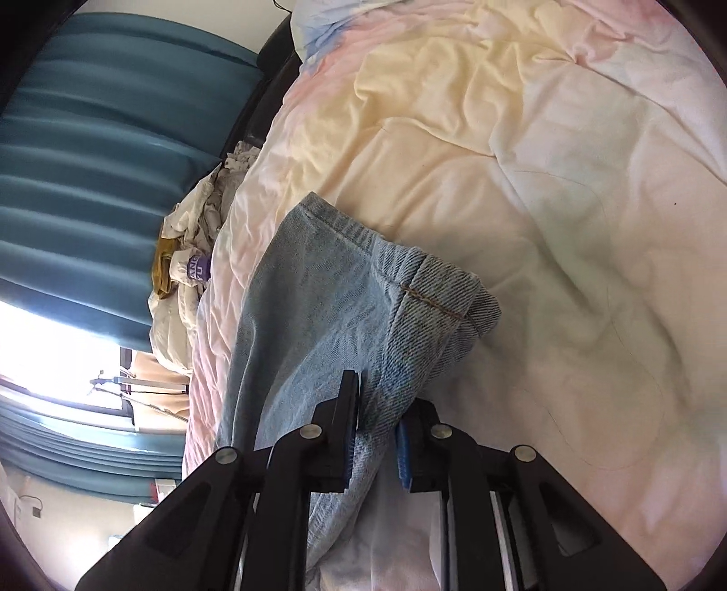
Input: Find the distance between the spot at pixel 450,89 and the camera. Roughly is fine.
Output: 166 mm.
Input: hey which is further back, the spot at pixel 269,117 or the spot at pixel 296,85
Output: The spot at pixel 269,117.
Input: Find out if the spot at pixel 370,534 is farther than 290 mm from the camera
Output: No.
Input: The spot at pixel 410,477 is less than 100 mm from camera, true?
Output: Yes.
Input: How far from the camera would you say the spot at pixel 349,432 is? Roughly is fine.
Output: 81 mm.
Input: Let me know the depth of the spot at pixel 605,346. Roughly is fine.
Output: 90 mm.
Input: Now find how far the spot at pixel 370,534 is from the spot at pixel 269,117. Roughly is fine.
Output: 930 mm.
